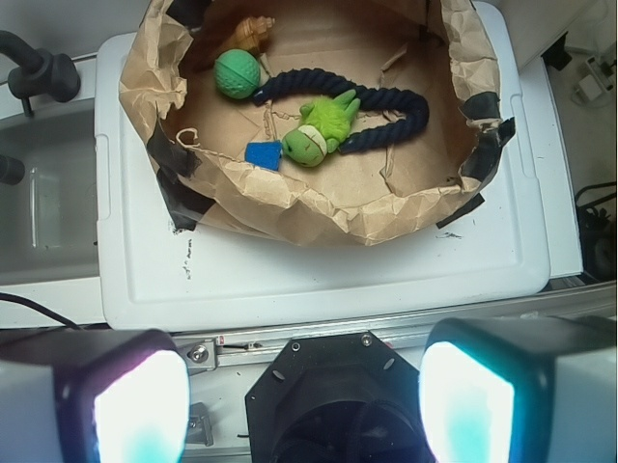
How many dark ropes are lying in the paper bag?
There is one dark rope in the bag.
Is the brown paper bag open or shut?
Open at the top
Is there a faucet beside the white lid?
Yes, there is a dark faucet on the left.
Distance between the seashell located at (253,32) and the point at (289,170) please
13.1 centimeters
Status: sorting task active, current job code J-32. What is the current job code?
J-32
